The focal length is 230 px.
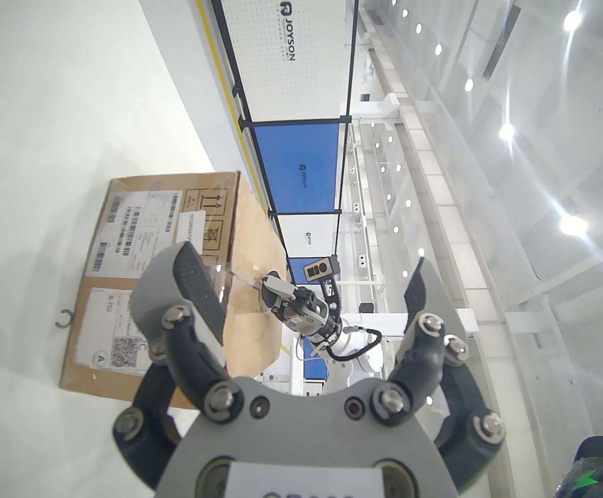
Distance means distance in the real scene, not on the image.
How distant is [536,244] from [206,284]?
16.814 feet

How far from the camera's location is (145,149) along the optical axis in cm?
31.7

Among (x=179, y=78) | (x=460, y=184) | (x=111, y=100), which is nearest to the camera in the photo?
(x=111, y=100)

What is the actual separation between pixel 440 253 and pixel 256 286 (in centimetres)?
566.3

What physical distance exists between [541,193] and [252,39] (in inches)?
178.53

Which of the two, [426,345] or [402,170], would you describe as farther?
[402,170]

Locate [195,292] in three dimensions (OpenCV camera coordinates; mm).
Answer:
(-47, 18, 95)

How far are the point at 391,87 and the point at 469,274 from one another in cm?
517.0

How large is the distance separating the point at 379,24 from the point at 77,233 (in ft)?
30.268

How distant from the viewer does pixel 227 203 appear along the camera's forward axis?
243mm

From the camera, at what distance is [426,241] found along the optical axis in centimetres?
540.0

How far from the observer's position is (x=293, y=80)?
2014 mm

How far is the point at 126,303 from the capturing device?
8.57 inches

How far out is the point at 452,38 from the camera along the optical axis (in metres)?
4.238

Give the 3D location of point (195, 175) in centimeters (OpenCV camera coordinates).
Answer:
(-12.9, -8.6, 25.8)

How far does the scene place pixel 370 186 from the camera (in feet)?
22.757

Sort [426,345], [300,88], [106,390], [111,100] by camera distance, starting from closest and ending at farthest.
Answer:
1. [426,345]
2. [106,390]
3. [111,100]
4. [300,88]

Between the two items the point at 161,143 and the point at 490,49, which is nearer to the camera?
the point at 161,143

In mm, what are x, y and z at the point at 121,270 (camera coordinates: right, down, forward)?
(-195, 22, 229)

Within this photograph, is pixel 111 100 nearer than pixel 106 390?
No

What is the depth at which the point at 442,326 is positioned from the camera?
74 millimetres

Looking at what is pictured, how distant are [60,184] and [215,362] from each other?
27.1 centimetres

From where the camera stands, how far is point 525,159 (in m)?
3.488
